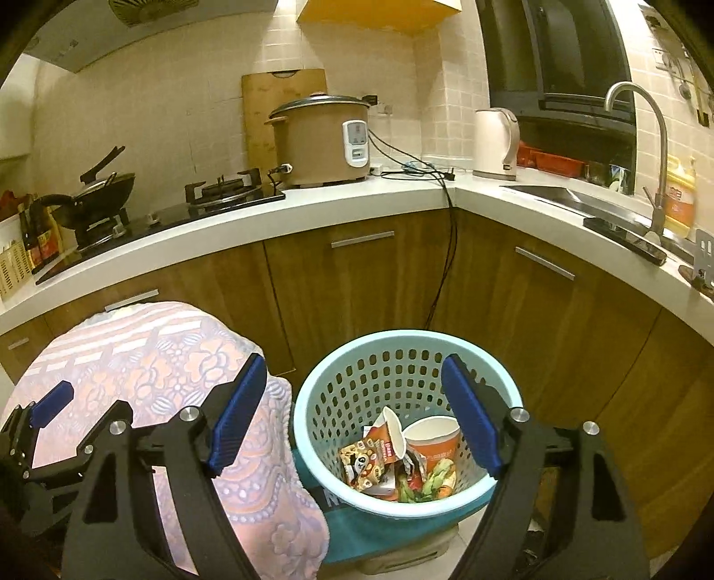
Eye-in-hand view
Camera distance of the crumpled printed snack wrapper near [362, 464]? Report lengths in meters.
0.359 metres
Camera distance of the white worktop near [312, 209]? Report lengths in meters.
0.489 metres
Camera distance of the pale turquoise perforated plastic basket near [404, 383]? Report lengths in meters.
0.436 metres
Camera distance of the orange paper cup near [431, 440]? Report lengths in meters.
0.376 metres
